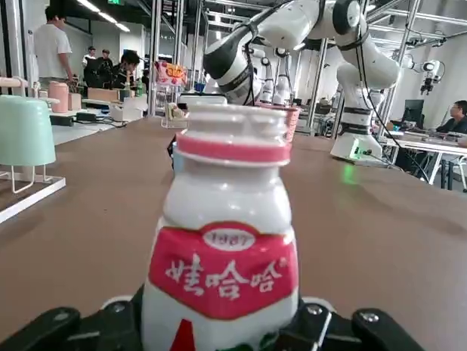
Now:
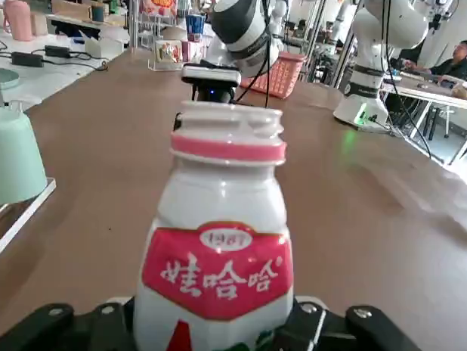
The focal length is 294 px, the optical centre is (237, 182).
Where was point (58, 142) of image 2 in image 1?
[74, 163]
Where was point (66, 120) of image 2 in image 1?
[83, 152]
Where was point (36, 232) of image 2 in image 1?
[42, 208]
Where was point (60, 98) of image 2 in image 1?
[82, 140]
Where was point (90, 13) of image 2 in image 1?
[118, 95]
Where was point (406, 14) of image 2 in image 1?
[377, 59]
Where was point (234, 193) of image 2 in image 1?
moved
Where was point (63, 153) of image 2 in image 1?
[77, 168]
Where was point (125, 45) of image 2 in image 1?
[144, 113]
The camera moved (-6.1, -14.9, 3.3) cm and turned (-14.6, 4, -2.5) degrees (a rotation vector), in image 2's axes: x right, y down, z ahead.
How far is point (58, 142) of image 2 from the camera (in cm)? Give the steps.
Match in image 1: (74, 163)
Lens distortion: small
Without the rotation = (74, 163) rotated by (14.6, -4, 2.5) degrees = (39, 74)
Disparity in y = 74 - 142 = -68 px
Pixels from centre = 74 - 182 = -108 px
Depth = (focal length × move down - pixels from centre × move ahead) / disparity = (294 × (-14.9) - (-108) × 3.3) / (-68) = (-4380.6 - (-356.4)) / (-68) = -4024.2 / (-68) = 59.2 cm
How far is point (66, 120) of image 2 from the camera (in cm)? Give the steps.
Match in image 1: (83, 152)
Lens distortion: small
Without the rotation = (83, 152) rotated by (14.6, -4, 2.5) degrees = (48, 61)
Disparity in y = 61 - 120 = -59 px
Pixels from centre = 61 - 182 = -121 px
Depth = (focal length × move down - pixels from centre × move ahead) / disparity = (294 × (-14.9) - (-121) × 3.3) / (-59) = (-4380.6 - (-399.3)) / (-59) = -3981.3 / (-59) = 67.5 cm
